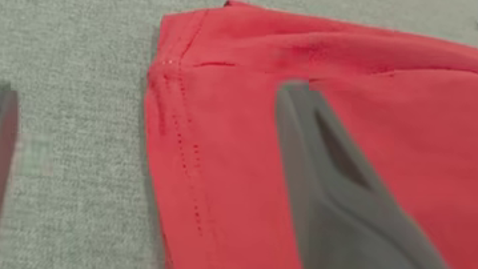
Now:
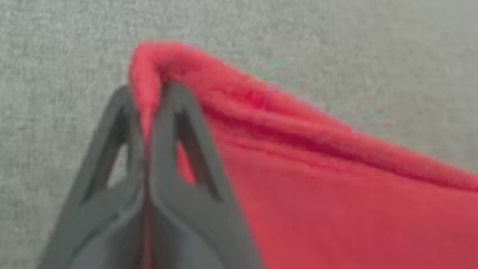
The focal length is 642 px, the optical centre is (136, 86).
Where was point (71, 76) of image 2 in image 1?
out of view
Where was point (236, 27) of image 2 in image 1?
out of view
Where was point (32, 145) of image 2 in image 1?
out of view
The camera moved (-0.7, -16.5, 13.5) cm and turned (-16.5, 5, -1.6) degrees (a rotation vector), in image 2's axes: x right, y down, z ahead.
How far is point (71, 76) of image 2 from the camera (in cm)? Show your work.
Match in image 1: out of view, so can't triangulate
Depth by eye ≈ 16.7 cm
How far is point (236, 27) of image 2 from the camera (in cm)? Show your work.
Match in image 1: out of view, so can't triangulate
Depth by eye ≈ 19.9 cm
